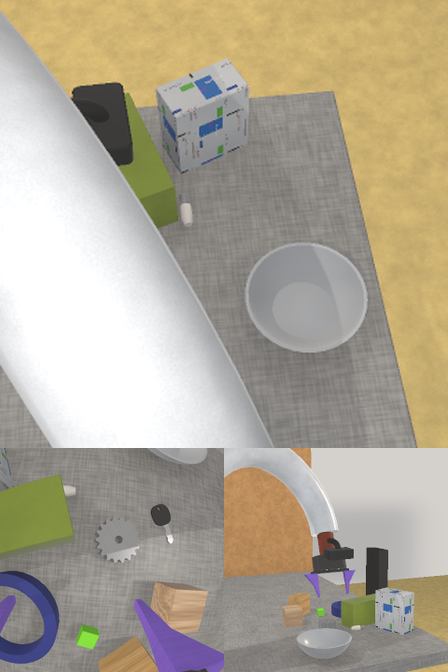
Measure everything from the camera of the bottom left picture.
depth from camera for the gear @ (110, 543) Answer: 14.8 cm
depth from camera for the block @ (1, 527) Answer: 8.8 cm
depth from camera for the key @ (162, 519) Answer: 17.5 cm
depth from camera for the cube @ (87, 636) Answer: 14.8 cm
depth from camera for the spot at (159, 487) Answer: 17.6 cm
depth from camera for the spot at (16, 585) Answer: 12.6 cm
